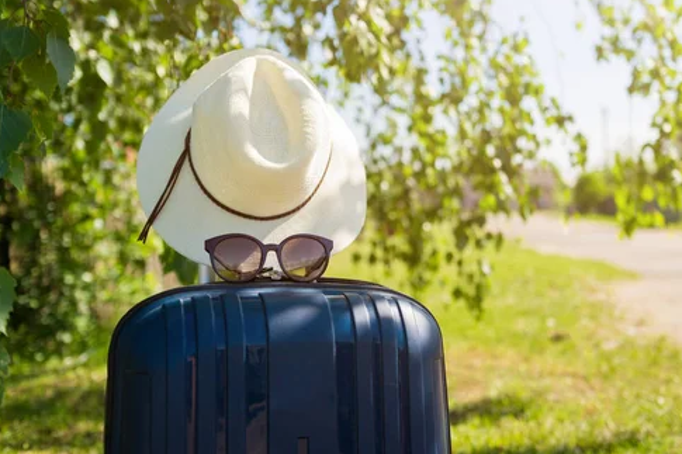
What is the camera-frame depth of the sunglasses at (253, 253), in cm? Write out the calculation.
Opposite edges: (205, 248), (333, 248)
Actual span across the view: about 27.2 cm
Apparent span = 333 - 205 = 128 px
Focal length: about 860 px
Distance = focal length * actual span / apparent span = 860 * 27.2 / 128 = 182.8 cm
